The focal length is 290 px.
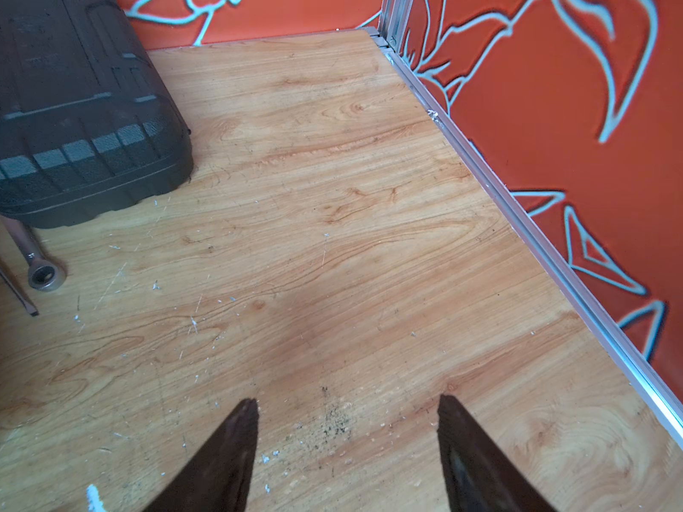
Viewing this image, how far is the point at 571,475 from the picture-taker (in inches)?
7.92

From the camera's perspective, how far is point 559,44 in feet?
0.928

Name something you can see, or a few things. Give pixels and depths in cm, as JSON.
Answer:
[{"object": "black hard case", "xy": [59, 111], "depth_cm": 20.7}]

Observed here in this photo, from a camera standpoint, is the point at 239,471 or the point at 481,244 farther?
the point at 481,244

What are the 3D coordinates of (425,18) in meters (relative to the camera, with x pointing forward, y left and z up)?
(0.425, -0.129, 0.338)

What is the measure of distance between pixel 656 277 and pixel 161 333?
0.446 metres

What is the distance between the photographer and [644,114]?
24.3 centimetres

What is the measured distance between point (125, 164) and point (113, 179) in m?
0.015

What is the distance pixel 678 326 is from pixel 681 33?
24.1 cm

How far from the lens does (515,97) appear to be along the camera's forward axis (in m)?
0.342

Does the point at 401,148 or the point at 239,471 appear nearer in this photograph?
the point at 239,471

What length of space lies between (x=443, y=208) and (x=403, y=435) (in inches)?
7.89

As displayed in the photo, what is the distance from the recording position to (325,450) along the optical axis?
19.3 cm

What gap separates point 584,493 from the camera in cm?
19.7

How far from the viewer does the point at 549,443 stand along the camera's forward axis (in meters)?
0.209

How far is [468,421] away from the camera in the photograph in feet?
0.264

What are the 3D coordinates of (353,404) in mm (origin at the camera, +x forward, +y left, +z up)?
(207, -9, -99)

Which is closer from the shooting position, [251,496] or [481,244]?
[251,496]
